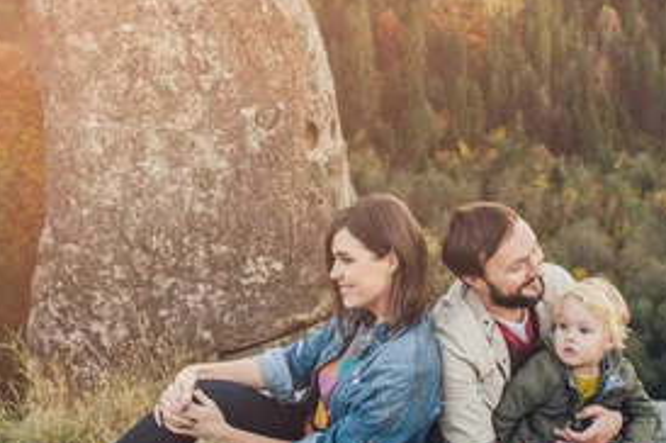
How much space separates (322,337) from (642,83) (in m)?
63.1

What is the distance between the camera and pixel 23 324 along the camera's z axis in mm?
13353

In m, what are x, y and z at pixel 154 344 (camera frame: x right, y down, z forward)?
(-1.64, 1.13, 8.28)

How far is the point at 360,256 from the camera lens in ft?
11.6

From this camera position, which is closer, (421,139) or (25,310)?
(25,310)

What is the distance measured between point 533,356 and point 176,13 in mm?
5743

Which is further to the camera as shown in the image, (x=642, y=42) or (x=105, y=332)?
(x=642, y=42)

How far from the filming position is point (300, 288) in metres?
8.50

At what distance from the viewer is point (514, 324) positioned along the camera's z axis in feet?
12.2

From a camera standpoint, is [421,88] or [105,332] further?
[421,88]

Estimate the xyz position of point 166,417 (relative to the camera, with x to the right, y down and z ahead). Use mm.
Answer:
(-712, 838, 3854)

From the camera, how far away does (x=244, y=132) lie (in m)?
8.39

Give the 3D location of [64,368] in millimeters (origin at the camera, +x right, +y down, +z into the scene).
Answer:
(-2478, 1357, 8330)

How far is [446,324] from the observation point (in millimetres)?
3604

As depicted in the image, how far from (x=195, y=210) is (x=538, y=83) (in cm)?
5336

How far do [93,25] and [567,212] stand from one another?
38.4m

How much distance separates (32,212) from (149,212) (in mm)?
8671

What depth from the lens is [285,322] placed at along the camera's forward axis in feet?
27.7

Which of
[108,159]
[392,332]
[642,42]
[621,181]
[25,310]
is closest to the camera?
[392,332]

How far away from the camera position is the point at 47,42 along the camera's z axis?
8458 mm

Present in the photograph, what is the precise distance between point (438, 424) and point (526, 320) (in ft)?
1.90

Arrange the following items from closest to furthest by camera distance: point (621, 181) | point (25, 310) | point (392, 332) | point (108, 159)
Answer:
point (392, 332), point (108, 159), point (25, 310), point (621, 181)

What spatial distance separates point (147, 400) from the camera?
6.36 metres
